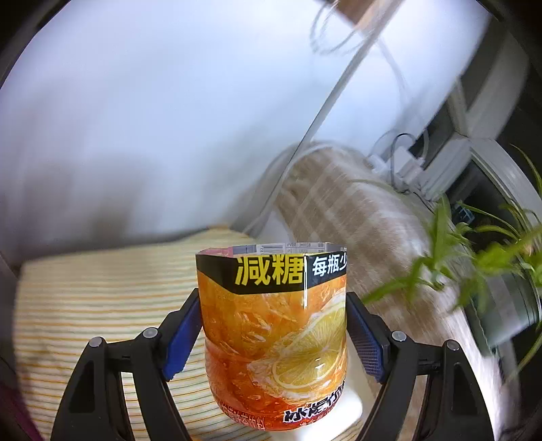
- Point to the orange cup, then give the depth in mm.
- column 276, row 336, 69 mm
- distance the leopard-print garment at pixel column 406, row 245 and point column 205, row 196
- The camera can't see the leopard-print garment from here.
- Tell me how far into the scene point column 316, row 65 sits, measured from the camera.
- 211 mm or so.
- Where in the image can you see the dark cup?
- This photo doesn't show any dark cup.
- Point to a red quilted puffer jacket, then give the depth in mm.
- No red quilted puffer jacket in view, so I can't say.
